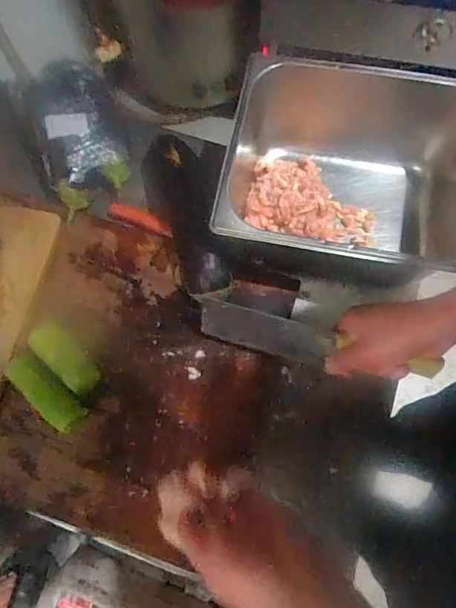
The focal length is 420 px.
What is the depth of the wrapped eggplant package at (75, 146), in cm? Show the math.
Endpoints: (47, 65), (93, 202)
Physical size ~ 21.4 cm
Size in pixels = sqrt((93 - 47)**2 + (202 - 65)**2) = 145 px
Distance = focal length * physical size / size in pixels = 420 * 21.4 / 145 = 62.0 cm
